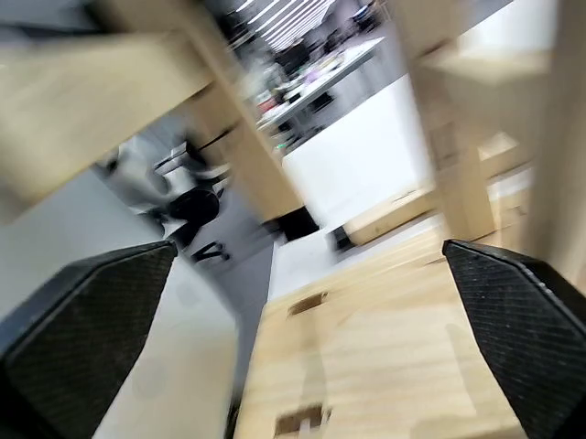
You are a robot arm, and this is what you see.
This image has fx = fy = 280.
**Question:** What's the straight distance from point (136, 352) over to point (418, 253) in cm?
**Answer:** About 22.2 centimetres.

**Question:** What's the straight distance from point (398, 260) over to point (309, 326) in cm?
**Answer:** About 10.1 centimetres.

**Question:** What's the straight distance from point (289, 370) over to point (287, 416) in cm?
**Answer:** About 3.4 centimetres.

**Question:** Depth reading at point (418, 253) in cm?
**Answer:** About 24.3 centimetres.

